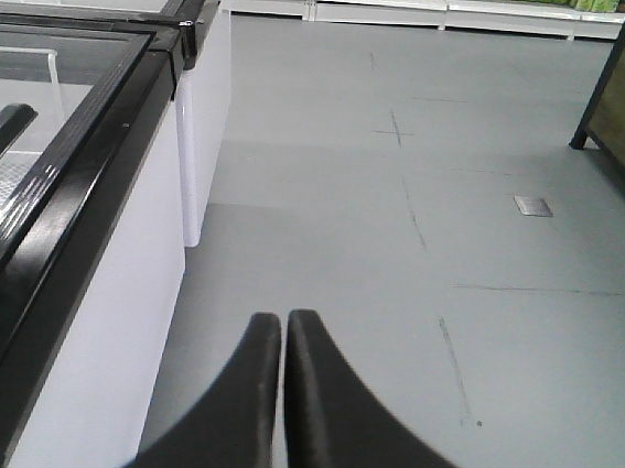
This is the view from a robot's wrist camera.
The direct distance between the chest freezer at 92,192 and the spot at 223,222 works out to 130 cm.
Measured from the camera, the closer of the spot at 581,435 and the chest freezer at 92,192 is the chest freezer at 92,192.
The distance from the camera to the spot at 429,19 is 358 cm.
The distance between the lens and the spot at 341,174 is 210 cm.
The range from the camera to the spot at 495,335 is 153 cm.
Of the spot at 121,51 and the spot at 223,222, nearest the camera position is the spot at 121,51.
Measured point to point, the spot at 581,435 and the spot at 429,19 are 295 cm apart.
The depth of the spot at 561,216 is 202 cm.
